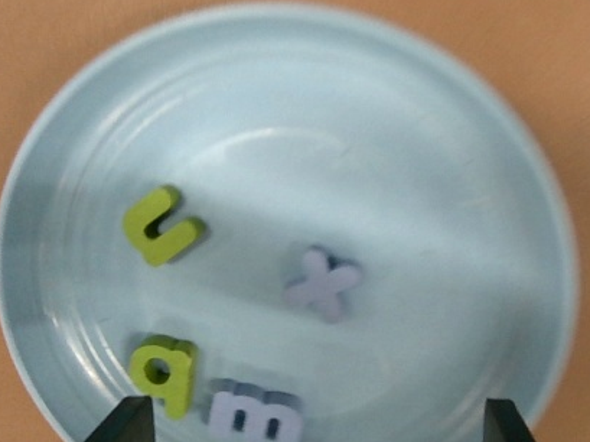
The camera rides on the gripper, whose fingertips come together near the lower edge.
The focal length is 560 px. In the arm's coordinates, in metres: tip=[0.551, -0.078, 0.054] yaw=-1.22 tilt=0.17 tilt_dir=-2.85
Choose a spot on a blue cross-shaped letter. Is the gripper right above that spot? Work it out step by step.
Blue cross-shaped letter: at (328, 278)
Going straight down, the gripper lands at: (328, 339)
Error right in the image ~ 0.000 m
Error up in the image ~ 0.028 m
Image right, in the arm's axes = (cos(yaw), sin(yaw)) = (cos(-1.22), sin(-1.22)) = (0.344, -0.939)
Image up, in the arm's axes = (-sin(yaw), cos(yaw)) = (0.939, 0.344)
Move = error right * image right + error up * image up = 0.000 * (0.344, -0.939) + 0.028 * (0.939, 0.344) = (0.026, 0.010) m
Target = tip + move = (0.551, -0.078) + (0.026, 0.010) = (0.577, -0.068) m
Length of the move = sqrt(0.026**2 + 0.010**2) = 0.028 m
Lined up (within 0.02 m)? 0.028 >= 0.02, so no
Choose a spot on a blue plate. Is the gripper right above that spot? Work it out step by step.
Blue plate: at (309, 129)
Going straight down, the gripper lands at: (328, 339)
Error right in the image ~ -0.004 m
Error up in the image ~ 0.082 m
Image right, in the arm's axes = (cos(yaw), sin(yaw)) = (cos(-1.22), sin(-1.22)) = (0.344, -0.939)
Image up, in the arm's axes = (-sin(yaw), cos(yaw)) = (0.939, 0.344)
Move = error right * image right + error up * image up = -0.004 * (0.344, -0.939) + 0.082 * (0.939, 0.344) = (0.076, 0.032) m
Target = tip + move = (0.551, -0.078) + (0.076, 0.032) = (0.627, -0.046) m
Length of the move = sqrt(0.076**2 + 0.032**2) = 0.082 m
Lined up (within 0.02 m)? 0.082 >= 0.02, so no
